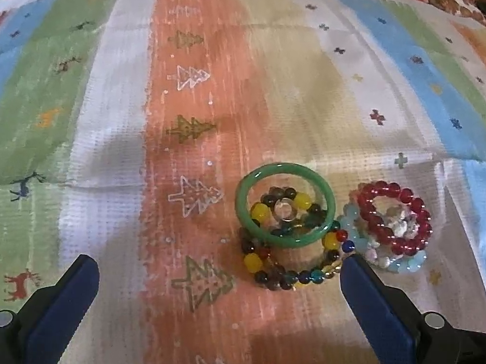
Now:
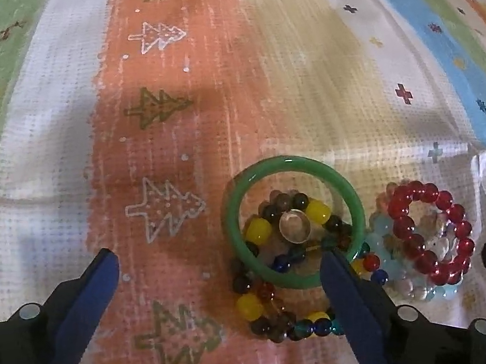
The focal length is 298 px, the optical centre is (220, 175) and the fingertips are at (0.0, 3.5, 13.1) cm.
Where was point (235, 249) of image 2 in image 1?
[245, 224]
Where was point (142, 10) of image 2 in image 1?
[176, 56]
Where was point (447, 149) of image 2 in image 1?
[411, 158]
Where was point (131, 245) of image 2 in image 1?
[172, 219]
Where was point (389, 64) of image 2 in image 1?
[367, 95]
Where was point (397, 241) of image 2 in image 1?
[363, 222]
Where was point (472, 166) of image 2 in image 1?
[436, 171]
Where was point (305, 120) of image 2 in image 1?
[295, 138]
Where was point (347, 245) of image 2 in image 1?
[323, 223]
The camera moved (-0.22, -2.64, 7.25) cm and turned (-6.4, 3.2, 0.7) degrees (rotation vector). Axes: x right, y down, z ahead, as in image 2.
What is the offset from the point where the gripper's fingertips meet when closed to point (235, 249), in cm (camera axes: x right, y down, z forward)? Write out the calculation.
In image 1: (245, 224)
Lens distortion: small
With the camera's turn undone = (245, 224) rotated by (6.4, -3.2, -0.7) degrees = (228, 190)
Disparity in y = 190 - 249 = -59 px
Pixels from centre = 190 - 175 = 15 px
Depth = (focal length × move down - pixels from centre × move ahead) / disparity = (298 × (-2.64) - 15 × 7.25) / (-59) = (-786.72 - 108.75) / (-59) = -895.47 / (-59) = 15.2 cm
Right of the camera = (x - centre x) × depth / focal length = (235 - 220) × 15.2 / 298 = 0.8 cm
Down from the camera = (y - centre y) × depth / focal length = (249 - 175) × 15.2 / 298 = 3.8 cm
From the fingertips = (right, down, depth) - fingertips = (0.8, 3.8, 15.2) - (0.0, 3.5, 13.1) = (0.8, 0.3, 2.1) cm
Between the fingers? no
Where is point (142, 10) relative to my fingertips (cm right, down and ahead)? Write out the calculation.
In image 1: (176, 56)
Lens distortion: too large to triangulate
Estimated depth ≈ 21.2 cm
Right of the camera ≈ -6.4 cm
Down from the camera ≈ -13.6 cm
From the fingertips = (right, down, depth) - fingertips = (-6.4, -13.6, 21.2) - (0.0, 3.5, 13.1) = (-6.4, -17.1, 8.1) cm
Between the fingers? no
